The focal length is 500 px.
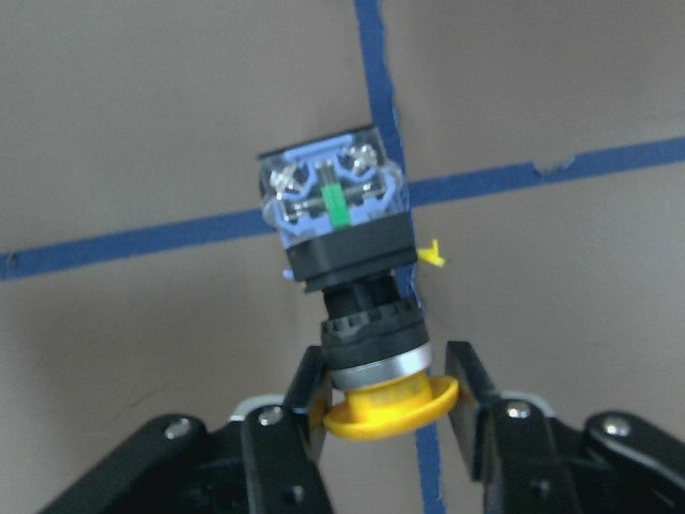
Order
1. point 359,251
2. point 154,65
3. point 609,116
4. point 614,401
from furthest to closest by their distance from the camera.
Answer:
1. point 614,401
2. point 609,116
3. point 154,65
4. point 359,251

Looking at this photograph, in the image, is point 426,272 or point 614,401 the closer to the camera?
point 426,272

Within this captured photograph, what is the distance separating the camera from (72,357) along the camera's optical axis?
18.2 centimetres

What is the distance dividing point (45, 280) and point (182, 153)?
6.6 centimetres

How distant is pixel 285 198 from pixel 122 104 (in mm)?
79

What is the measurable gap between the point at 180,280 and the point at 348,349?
0.272 feet

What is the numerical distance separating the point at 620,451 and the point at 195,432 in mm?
85

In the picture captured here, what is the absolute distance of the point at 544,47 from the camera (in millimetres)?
178

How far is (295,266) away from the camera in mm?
131

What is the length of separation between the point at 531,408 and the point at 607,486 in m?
0.02

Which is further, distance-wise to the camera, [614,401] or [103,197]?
[614,401]

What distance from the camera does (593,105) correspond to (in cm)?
18.5

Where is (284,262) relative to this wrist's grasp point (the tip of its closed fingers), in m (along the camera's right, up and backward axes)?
(-0.036, 0.036, -0.024)

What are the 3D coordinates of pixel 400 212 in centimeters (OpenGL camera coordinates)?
(1.3, 1.1, -12.8)

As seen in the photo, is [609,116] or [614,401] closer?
[609,116]

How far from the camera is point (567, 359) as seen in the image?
20.4 centimetres

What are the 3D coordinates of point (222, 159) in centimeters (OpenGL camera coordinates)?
(-4.5, 3.4, -17.4)

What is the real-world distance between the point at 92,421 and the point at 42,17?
5.57 inches

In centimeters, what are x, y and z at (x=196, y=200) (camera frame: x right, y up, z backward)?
(-5.4, 1.9, -17.5)

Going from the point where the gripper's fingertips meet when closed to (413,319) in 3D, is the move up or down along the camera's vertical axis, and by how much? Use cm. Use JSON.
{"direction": "up", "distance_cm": 2.2}

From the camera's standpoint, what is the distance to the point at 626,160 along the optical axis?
190 millimetres

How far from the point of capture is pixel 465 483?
0.21 metres

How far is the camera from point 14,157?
6.54 inches

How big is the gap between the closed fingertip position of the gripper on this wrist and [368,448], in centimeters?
5.8

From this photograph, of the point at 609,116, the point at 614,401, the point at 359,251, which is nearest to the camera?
the point at 359,251

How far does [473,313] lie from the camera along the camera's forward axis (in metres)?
0.20

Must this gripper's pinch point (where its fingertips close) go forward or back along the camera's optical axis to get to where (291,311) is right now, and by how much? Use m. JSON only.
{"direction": "forward", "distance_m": 0.028}
